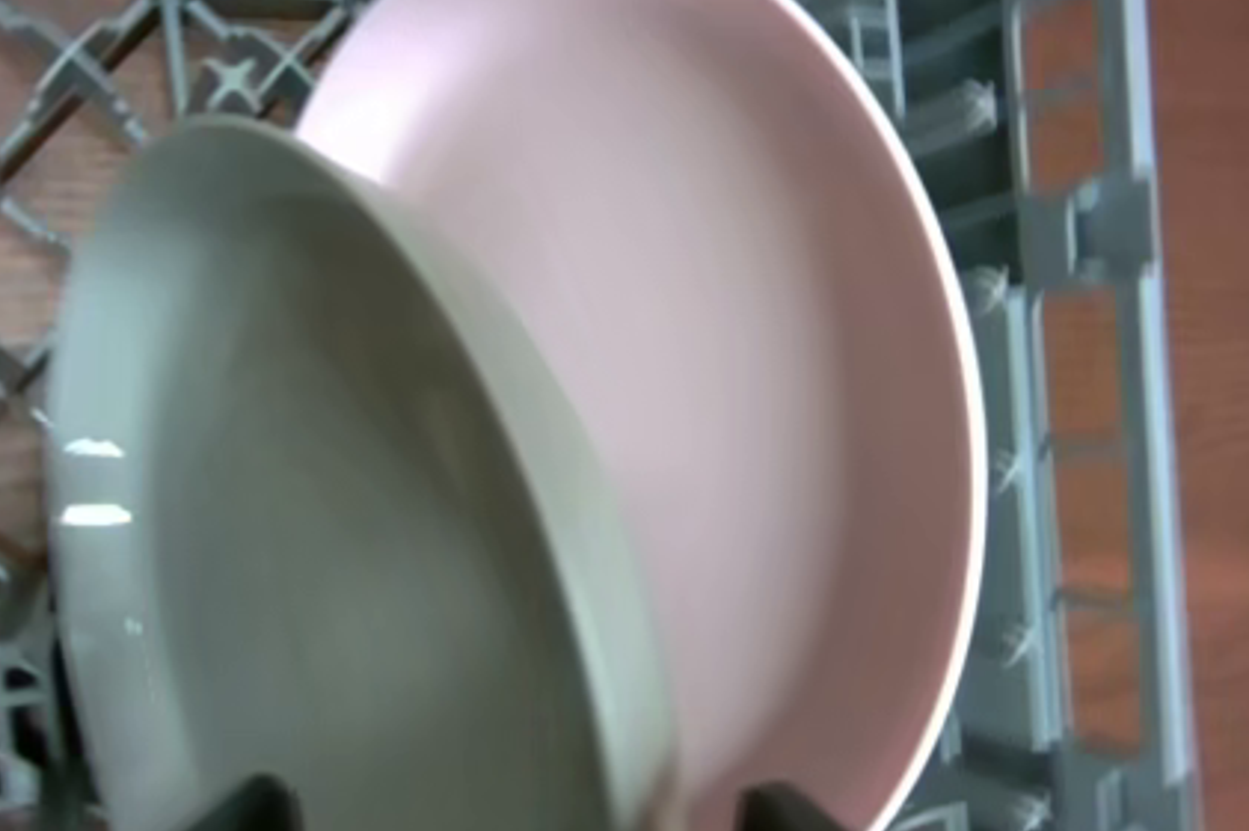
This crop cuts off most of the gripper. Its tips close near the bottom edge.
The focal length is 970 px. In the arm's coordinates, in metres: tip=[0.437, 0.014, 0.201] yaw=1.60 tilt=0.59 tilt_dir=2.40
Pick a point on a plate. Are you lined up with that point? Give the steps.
Plate: pixel (603, 108)
Spot straight below the gripper: (302, 650)
Error right in the picture ≈ 0.047 m
Error up in the picture ≈ 0.099 m
Picture right, in the arm's axes = (cos(yaw), sin(yaw)) = (cos(1.60), sin(1.60)) = (-0.029, 1.000)
Picture up, in the arm's axes = (-sin(yaw), cos(yaw)) = (-1.000, -0.029)
Move = error right × picture right + error up × picture up = 0.047 × (-0.029, 1.000) + 0.099 × (-1.000, -0.029) = (-0.100, 0.044) m
Target = tip + move = (0.437, 0.014) + (-0.100, 0.044) = (0.337, 0.058) m
Distance to move = √((-0.100)² + 0.044²) = 0.109 m
Lined up (within 0.02 m)? 0.109 ≥ 0.02, so no
